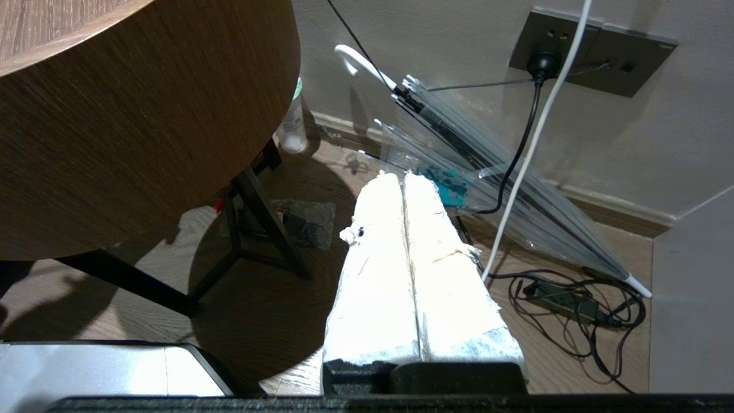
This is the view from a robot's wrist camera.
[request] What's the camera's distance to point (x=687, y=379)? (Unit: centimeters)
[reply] Approximately 55.7 centimeters.
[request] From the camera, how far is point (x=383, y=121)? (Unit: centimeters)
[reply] Roughly 75.5 centimeters.
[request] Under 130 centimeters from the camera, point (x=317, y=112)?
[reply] Yes.
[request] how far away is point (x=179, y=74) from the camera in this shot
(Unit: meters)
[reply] The depth is 0.217 meters.
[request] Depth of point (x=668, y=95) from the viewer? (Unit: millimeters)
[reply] Approximately 486 millimeters.
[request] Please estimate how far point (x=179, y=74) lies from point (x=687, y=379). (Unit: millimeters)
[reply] My estimate is 768 millimeters.
